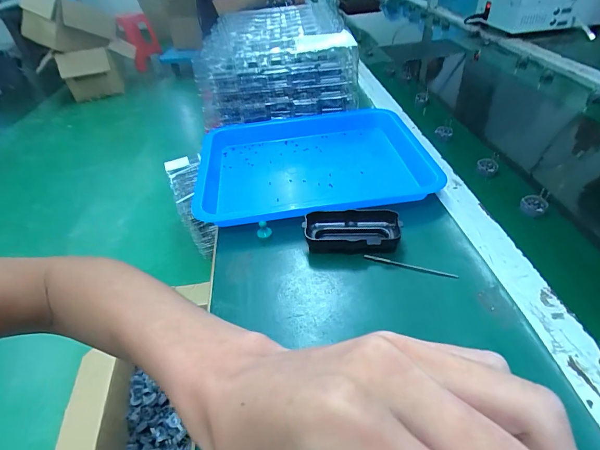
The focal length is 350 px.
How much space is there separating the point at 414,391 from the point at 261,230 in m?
0.350

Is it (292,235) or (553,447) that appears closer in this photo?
(553,447)

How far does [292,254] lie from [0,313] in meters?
0.265

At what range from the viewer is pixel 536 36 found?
1.006 m

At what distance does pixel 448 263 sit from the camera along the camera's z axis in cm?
37.5

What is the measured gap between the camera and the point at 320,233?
42.8cm

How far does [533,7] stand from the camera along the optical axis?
94.7cm

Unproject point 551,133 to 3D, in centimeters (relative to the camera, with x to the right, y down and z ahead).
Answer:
(88.3, -32.1, 122.3)

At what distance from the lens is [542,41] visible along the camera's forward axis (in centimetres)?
97.0

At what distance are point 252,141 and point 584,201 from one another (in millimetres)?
1085

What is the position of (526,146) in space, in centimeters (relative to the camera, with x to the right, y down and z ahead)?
(81.2, -28.1, 124.8)

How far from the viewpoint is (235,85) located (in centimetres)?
62.3

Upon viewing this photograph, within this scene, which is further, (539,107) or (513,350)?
(539,107)

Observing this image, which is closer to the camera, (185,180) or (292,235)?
(292,235)

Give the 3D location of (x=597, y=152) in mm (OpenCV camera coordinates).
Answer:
(882, -214, 1033)

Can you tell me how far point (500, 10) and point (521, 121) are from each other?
13.82 inches

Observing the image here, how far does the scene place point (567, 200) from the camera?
112.4 cm

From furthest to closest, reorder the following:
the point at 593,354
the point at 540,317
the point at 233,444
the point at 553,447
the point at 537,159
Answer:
1. the point at 537,159
2. the point at 540,317
3. the point at 593,354
4. the point at 233,444
5. the point at 553,447

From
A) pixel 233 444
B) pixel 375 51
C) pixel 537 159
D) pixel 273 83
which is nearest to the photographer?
pixel 233 444

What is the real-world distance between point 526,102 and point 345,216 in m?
1.048

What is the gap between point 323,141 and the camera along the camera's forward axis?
62.1 centimetres

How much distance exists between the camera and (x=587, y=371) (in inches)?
11.12

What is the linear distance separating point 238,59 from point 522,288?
21.77 inches
